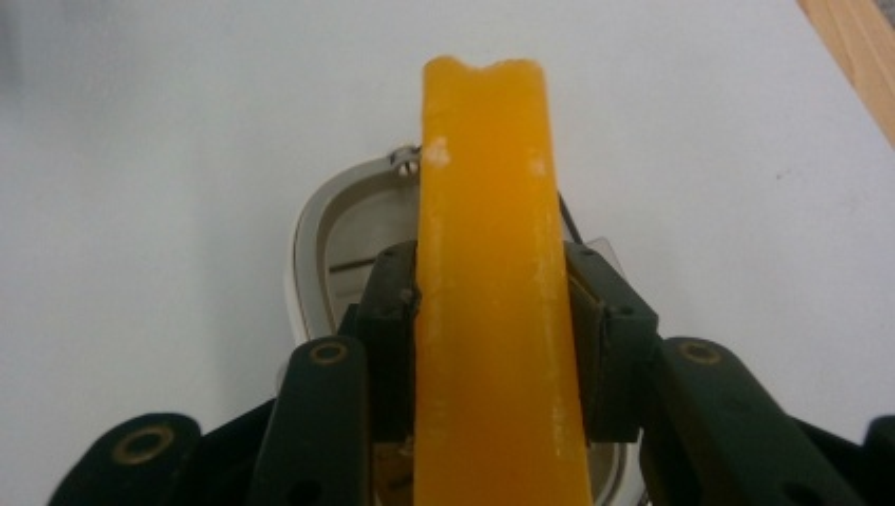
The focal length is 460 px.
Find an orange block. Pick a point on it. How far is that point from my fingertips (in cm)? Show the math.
Where the fingertips would meet: at (483, 279), depth ≈ 11.2 cm
Orange block: at (499, 452), depth ≈ 7.6 cm
Ahead = object depth - fingertip depth = 7.6 - 11.2 = -3.6 cm
Right of the fingertips ≈ 0.0 cm
Down from the fingertips ≈ 2.7 cm
Straight-line distance = √(ahead² + right² + down²) = √((-3.6)² + 0.0² + 2.7²) = 4.5 cm
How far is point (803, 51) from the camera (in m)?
0.215
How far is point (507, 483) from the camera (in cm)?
7.4
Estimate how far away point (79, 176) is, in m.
0.200
